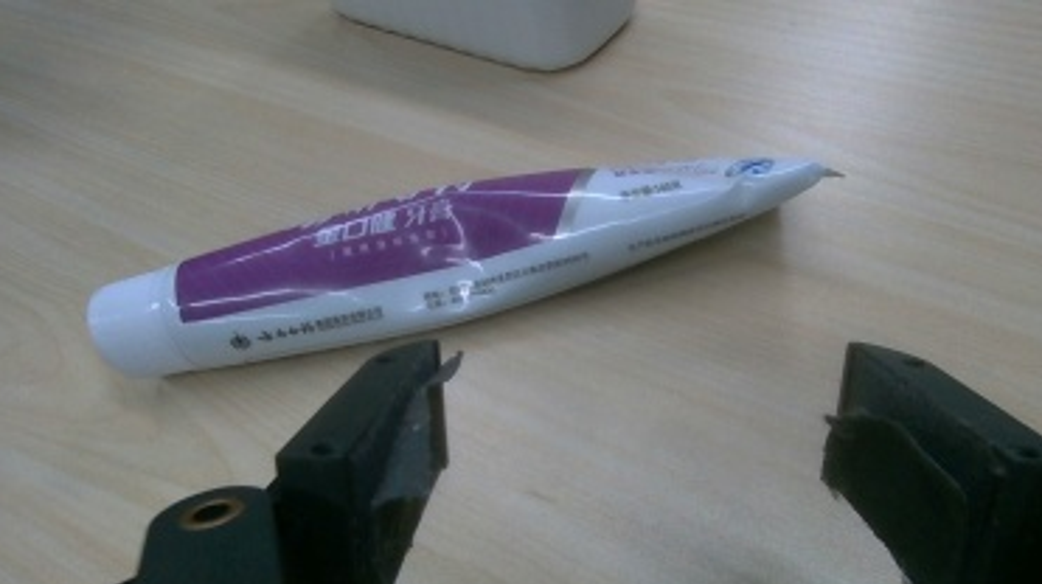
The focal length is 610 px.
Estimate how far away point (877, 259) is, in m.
0.179
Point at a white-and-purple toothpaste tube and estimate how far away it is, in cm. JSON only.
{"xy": [417, 262], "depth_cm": 16.1}
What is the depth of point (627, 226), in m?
0.159
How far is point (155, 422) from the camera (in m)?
0.167
